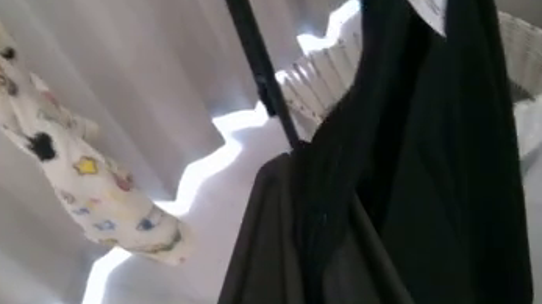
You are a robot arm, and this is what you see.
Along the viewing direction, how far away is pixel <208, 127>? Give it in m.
The depth is 1.583 m.

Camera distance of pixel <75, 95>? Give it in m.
1.226 m or so.

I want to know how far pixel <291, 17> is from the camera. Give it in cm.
I'd say 166.3 cm.

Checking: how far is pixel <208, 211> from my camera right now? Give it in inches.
56.1 in.

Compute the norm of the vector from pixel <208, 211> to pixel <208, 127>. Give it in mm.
Roughly 292 mm in a straight line.

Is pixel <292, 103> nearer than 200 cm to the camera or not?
Yes

